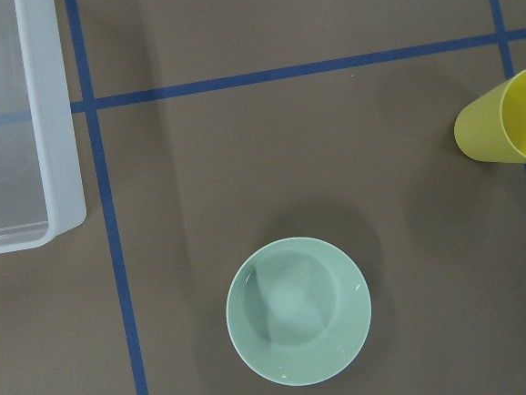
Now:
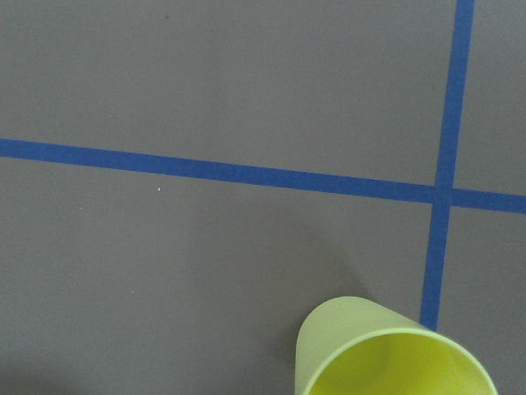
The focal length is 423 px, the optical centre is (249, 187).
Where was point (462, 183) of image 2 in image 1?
[510, 27]
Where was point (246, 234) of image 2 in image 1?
[406, 87]
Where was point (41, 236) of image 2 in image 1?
[294, 121]
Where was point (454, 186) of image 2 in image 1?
[506, 30]
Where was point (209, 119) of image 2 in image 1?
[367, 29]
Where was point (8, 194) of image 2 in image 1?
[269, 102]
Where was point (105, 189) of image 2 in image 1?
[322, 84]
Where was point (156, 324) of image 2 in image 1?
[373, 152]
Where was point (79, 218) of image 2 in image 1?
[313, 105]
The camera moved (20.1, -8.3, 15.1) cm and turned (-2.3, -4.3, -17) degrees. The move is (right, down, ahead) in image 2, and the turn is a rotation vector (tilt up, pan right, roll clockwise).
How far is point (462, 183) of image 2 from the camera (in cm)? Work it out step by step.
In image 1: (510, 27)
Lens distortion: small
Without the rotation = (510, 27) rotated by (2.3, 4.3, 17) degrees = (601, 93)
Disparity in x = 601 - 462 = 139 px
Pixels from centre = 601 - 249 = 352 px
Depth = (focal length · move right - pixels from centre · move ahead) / disparity = (423 · 20.1 - 352 · 15.1) / 139 = (8502.3 - 5315.2) / 139 = 3187.1 / 139 = 22.9 cm
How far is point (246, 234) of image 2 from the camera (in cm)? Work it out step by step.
In image 1: (406, 87)
Lens distortion: small
Without the rotation = (406, 87) rotated by (2.3, 4.3, 17) degrees = (471, 123)
Disparity in x = 471 - 246 = 225 px
Pixels from centre = 471 - 249 = 222 px
Depth = (focal length · move right - pixels from centre · move ahead) / disparity = (423 · 20.1 - 222 · 15.1) / 225 = (8502.3 - 3352.2) / 225 = 5150.1 / 225 = 22.9 cm
